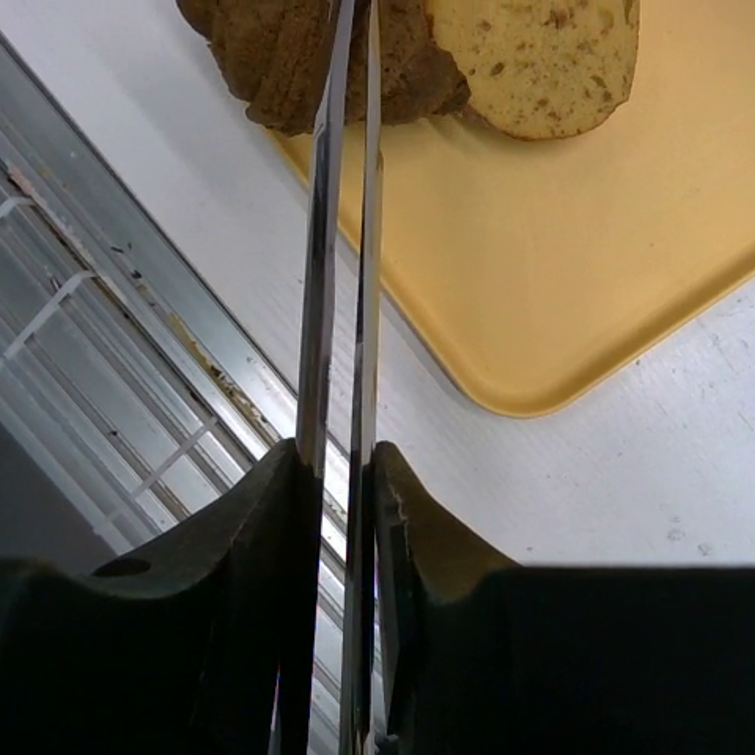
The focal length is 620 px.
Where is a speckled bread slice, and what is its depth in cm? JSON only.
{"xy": [545, 63], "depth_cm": 24.0}
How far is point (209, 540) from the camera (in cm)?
8.7
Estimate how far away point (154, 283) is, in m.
0.32
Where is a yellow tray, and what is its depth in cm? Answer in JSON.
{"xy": [545, 260], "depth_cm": 27.6}
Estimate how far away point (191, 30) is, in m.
0.28
